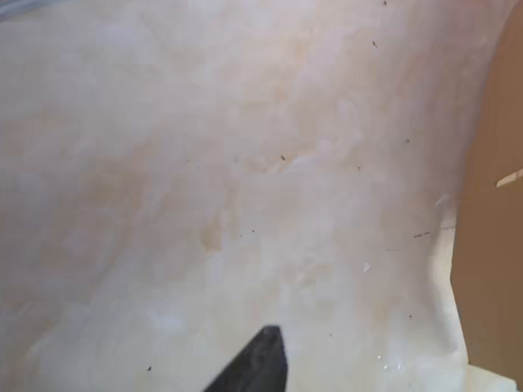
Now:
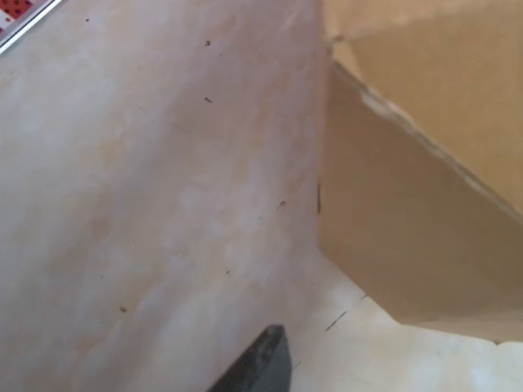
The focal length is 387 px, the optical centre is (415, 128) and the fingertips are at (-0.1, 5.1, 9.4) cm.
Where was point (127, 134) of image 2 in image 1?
[312, 40]
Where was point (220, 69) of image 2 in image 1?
[389, 27]
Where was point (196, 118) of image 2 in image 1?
[363, 52]
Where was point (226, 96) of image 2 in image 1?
[388, 48]
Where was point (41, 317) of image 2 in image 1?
[228, 136]
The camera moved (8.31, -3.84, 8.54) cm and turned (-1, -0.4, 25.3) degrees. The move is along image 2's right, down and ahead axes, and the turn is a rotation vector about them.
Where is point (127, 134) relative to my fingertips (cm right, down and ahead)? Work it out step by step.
Match in image 1: (312, 40)
Lens distortion: small
Without the rotation = (312, 40) rotated by (1, 0.4, -25.3) degrees = (285, 85)
Disparity in x = 285 − 127 = 158 px
Pixels from centre = 285 − 415 = -130 px
Depth = (focal length × move right − pixels from centre × move ahead) ÷ disparity = (387 × 8.31 − (-130) × 8.54) ÷ 158 = (3215.97 − (-1110.2)) ÷ 158 = 4326.17 ÷ 158 = 27.4 cm
Right of the camera = (x − centre x) × depth ÷ focal length = (127 − 415) × 27.4 ÷ 387 = -20.4 cm
Down from the camera = (y − centre y) × depth ÷ focal length = (134 − 128) × 27.4 ÷ 387 = 0.4 cm
From the fingertips = (right, down, depth) − fingertips = (-20.4, 0.4, 27.4) − (-0.1, 5.1, 9.4) = (-20.3, -4.7, 18.0) cm
If I closed now, would that point be between the fingertips? no
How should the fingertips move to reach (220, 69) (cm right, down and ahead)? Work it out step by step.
Match in image 1: (389, 27)
Lens distortion: small
Without the rotation = (389, 27) rotated by (1, 0.4, -25.3) degrees = (349, 40)
Disparity in x = 349 − 220 = 129 px
Pixels from centre = 349 − 415 = -66 px
Depth = (focal length × move right − pixels from centre × move ahead) ÷ disparity = (387 × 8.31 − (-66) × 8.54) ÷ 129 = (3215.97 − (-563.64)) ÷ 129 = 3779.61 ÷ 129 = 29.3 cm
Right of the camera ≈ -14.8 cm
Down from the camera ≈ -4.2 cm
From the fingertips = (right, down, depth) − fingertips = (-14.8, -4.2, 29.3) − (-0.1, 5.1, 9.4) = (-14.7, -9.3, 19.9) cm
If I closed now, would that point be between the fingertips? no
